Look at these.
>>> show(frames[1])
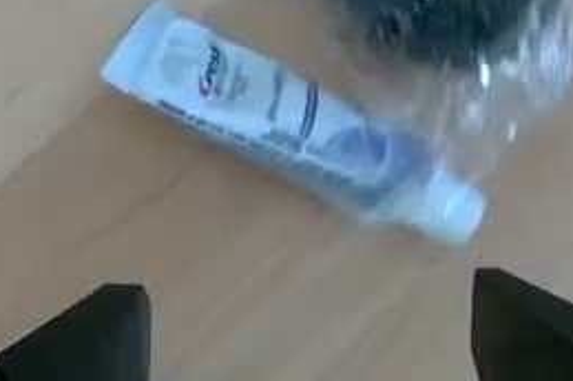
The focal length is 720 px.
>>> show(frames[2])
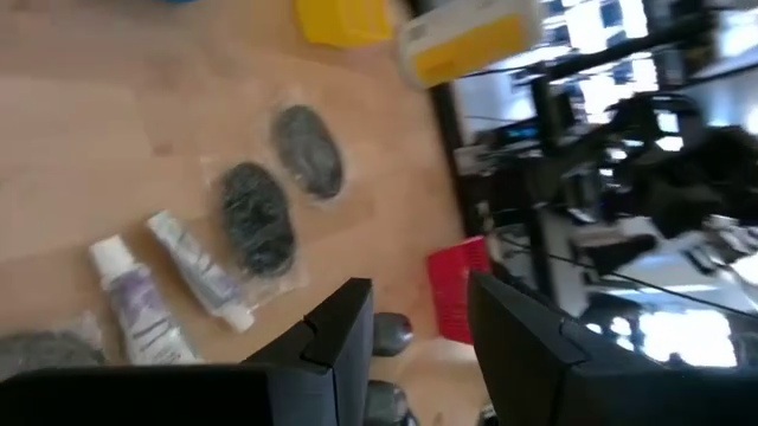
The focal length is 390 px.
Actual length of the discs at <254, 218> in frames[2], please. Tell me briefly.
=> Maybe 95 mm.
